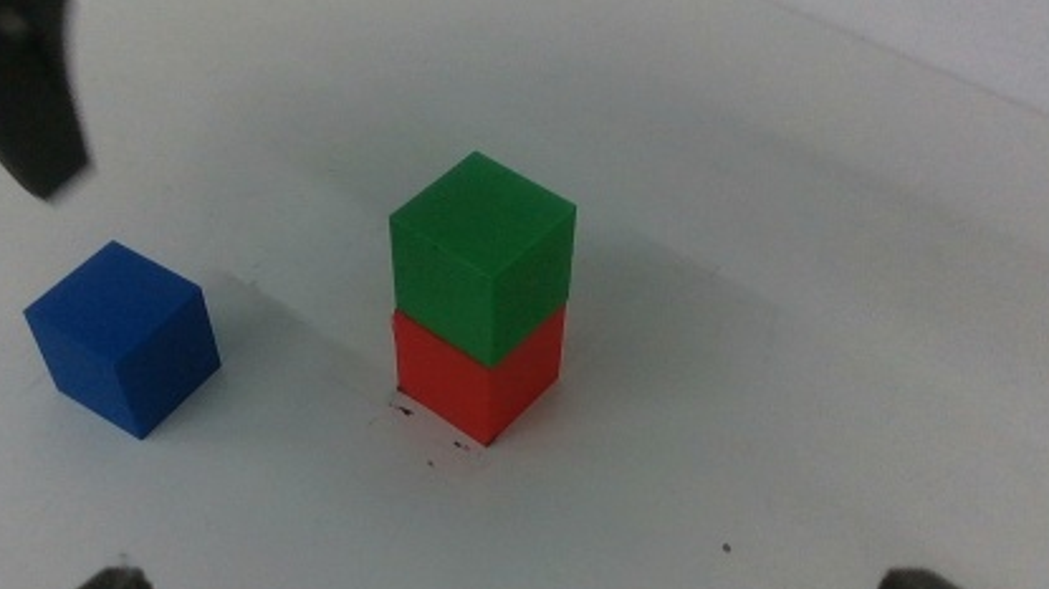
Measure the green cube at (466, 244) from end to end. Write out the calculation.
Physical span ≈ 7.3 cm
Opposite edges: (405, 205), (560, 305)
Span in the image = √((560 - 405)² + (305 - 205)²) = 184 px
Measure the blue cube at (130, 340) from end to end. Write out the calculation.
Physical span ≈ 6.8 cm
Opposite edges: (66, 276), (186, 396)
Span in the image = √((186 - 66)² + (396 - 276)²) = 170 px
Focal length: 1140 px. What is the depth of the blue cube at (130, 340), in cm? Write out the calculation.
Distance = focal length × physical span / span in the image = 1140 × 6.8 / 170 = 45.6 cm
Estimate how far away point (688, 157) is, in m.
0.60
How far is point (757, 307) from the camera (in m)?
0.53
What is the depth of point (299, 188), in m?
0.57
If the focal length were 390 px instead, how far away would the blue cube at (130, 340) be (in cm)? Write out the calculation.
Distance = focal length × physical span / span in the image = 390 × 6.8 / 170 = 15.6 cm
